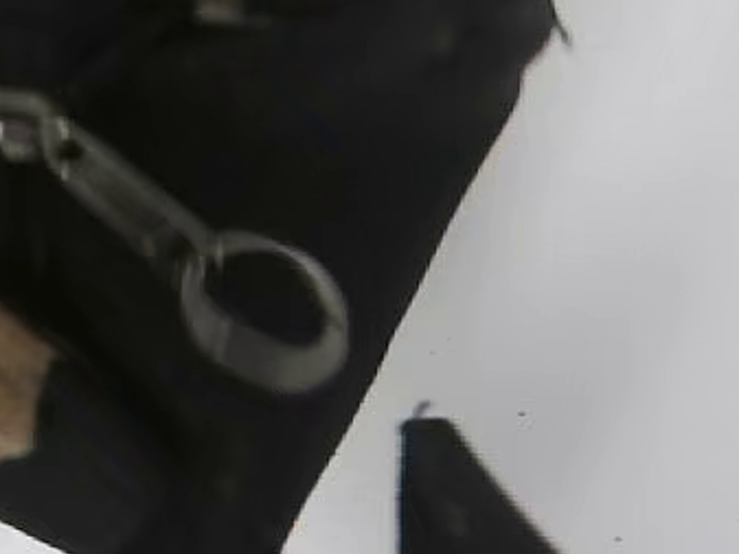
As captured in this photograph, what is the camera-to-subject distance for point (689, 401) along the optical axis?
12.20 inches

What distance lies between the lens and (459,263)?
1.003ft

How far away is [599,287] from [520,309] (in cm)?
2.3

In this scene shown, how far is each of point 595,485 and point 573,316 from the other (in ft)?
0.16

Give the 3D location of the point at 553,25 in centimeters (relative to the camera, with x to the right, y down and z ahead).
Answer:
(5.1, -7.0, 30.3)

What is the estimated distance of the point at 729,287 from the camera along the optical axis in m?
0.31

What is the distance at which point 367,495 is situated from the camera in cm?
30.5

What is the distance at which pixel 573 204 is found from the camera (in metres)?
0.31

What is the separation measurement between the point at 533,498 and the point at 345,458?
0.182 feet

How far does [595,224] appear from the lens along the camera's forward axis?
307mm

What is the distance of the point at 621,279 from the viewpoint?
0.31m

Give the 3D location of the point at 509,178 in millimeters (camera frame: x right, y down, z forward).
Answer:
(40, -28, 305)

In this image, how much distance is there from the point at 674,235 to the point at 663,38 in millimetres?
55

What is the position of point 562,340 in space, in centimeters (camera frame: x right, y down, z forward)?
(5.5, 1.8, 30.8)

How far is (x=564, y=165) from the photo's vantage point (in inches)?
12.04

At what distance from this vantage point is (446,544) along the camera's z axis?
9.1cm

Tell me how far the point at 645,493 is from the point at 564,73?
12.2cm

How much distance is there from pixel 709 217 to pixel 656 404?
5.5 centimetres
